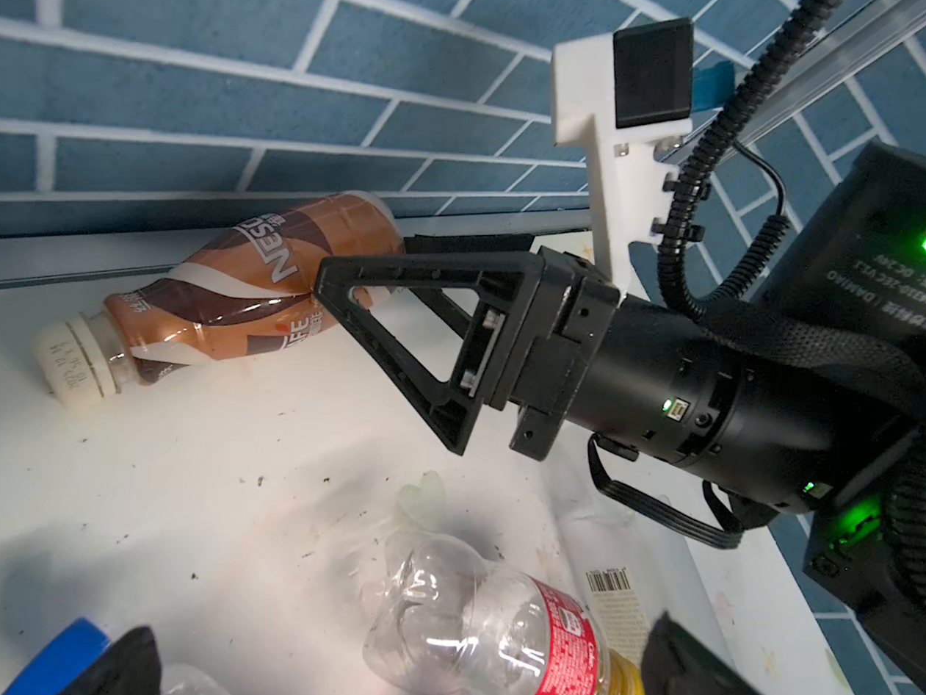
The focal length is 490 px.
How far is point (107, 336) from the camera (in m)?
0.191
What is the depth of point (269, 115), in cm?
23.5
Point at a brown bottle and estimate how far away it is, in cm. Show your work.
Pixel: (234, 304)
Edges: (53, 390), (394, 220)
Size in pixels = sqrt((394 - 53)**2 + (390 - 220)**2) = 381 px
Actual size ~ 16.1 cm
Depth = focal length * actual size / size in pixels = 490 * 16.1 / 381 = 20.7 cm
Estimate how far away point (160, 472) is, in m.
0.213
